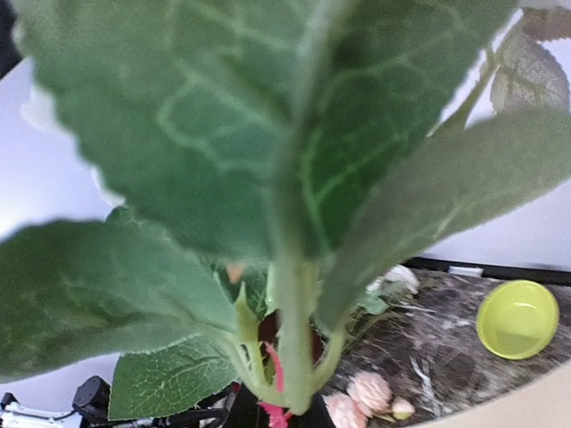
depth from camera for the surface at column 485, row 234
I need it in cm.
39.8
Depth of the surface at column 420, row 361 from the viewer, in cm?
40.5
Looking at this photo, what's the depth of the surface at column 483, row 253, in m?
0.433
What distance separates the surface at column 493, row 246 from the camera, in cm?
40.4
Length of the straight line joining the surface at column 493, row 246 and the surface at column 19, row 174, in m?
0.904
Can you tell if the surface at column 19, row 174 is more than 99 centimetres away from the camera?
No.
